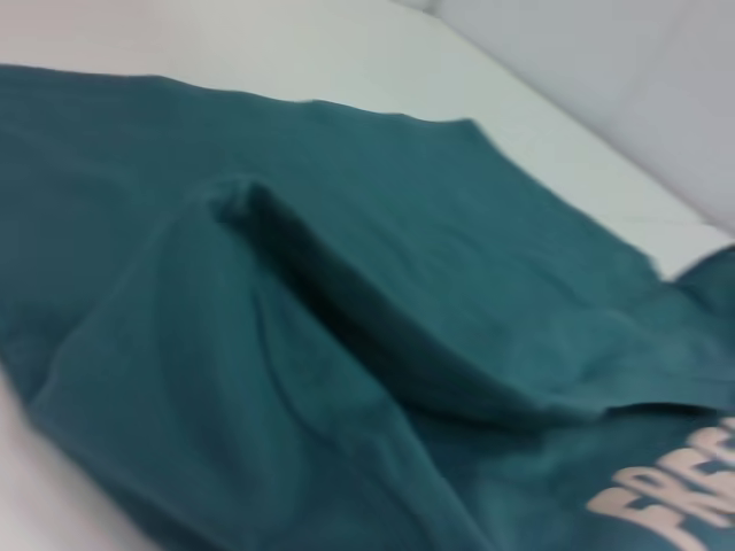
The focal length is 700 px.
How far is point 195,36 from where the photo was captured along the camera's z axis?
610 mm

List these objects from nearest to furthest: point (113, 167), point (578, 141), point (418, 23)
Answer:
point (113, 167) < point (578, 141) < point (418, 23)

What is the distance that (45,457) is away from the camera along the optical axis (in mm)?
225

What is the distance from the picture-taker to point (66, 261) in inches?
11.85

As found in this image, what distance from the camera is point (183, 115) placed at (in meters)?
0.466

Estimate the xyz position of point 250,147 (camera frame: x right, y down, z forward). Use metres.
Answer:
(-0.073, -0.089, 0.471)

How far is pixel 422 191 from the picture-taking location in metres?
0.534

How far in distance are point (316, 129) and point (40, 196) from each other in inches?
10.22

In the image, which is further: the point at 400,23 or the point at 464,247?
the point at 400,23

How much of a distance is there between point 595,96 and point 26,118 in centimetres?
77.8

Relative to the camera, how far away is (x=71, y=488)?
0.220 metres

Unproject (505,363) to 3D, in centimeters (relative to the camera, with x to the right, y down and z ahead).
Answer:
(8.0, 4.6, 38.3)

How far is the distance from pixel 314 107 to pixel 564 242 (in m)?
0.232

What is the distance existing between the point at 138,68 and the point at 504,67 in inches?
27.10

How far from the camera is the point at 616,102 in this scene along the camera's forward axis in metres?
0.936

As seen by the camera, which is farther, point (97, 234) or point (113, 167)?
point (113, 167)

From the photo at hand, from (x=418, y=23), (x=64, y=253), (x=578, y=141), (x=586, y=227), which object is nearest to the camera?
(x=64, y=253)

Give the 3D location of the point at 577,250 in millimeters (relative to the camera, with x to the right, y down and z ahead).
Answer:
(174, -24, 563)

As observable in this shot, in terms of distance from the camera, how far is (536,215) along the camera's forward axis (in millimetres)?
593

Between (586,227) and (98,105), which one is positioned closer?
(98,105)

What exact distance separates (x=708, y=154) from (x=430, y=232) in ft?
1.774

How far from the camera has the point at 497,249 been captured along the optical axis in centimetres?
50.3

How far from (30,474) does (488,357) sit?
23.8 cm
